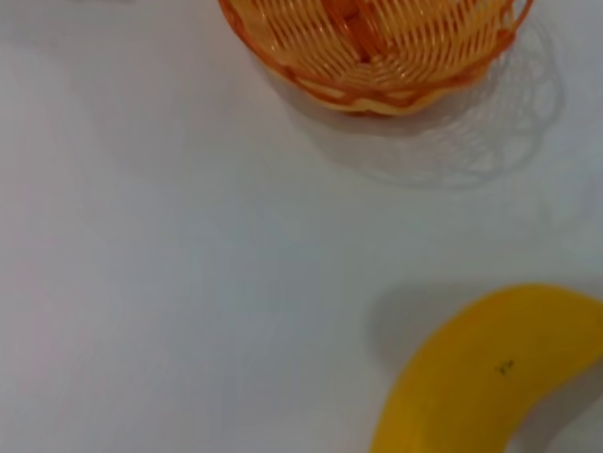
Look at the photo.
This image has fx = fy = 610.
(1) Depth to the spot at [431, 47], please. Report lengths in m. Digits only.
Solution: 0.266
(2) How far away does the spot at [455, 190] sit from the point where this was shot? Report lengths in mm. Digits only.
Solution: 242
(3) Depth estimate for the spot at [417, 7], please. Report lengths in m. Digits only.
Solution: 0.276
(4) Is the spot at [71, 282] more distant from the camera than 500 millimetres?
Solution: No
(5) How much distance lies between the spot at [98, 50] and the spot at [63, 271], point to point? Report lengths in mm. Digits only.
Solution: 110
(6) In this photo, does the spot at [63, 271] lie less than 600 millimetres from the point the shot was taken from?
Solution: Yes
